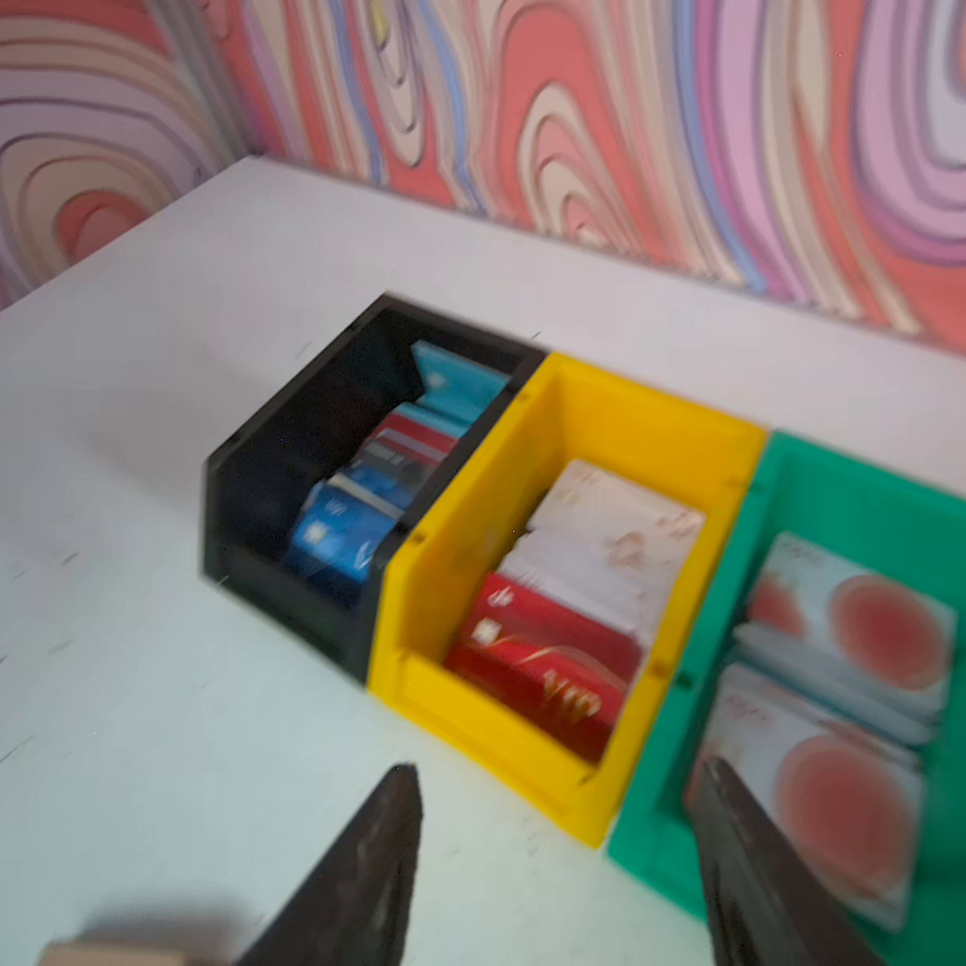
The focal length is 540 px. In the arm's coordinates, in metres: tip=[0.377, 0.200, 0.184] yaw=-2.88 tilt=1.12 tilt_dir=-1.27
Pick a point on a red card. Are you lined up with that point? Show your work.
Red card: at (543, 669)
Where the gripper would land if lowered straight down: (584, 869)
Gap right in the image ≈ -0.017 m
Gap up in the image ≈ 0.076 m
Image right, in the arm's axes = (cos(yaw), sin(yaw)) = (cos(-2.88), sin(-2.88)) = (-0.966, -0.259)
Image up, in the arm's axes = (-sin(yaw), cos(yaw)) = (0.259, -0.966)
Move = gap right · image right + gap up · image up = -0.017 · (-0.966, -0.259) + 0.076 · (0.259, -0.966) = (0.036, -0.069) m
Target = tip + move = (0.377, 0.200) + (0.036, -0.069) = (0.413, 0.131) m
Distance to move = √(0.036² + (-0.069)²) = 0.078 m
Lined up (within 0.02 m)? 0.078 ≥ 0.02, so no
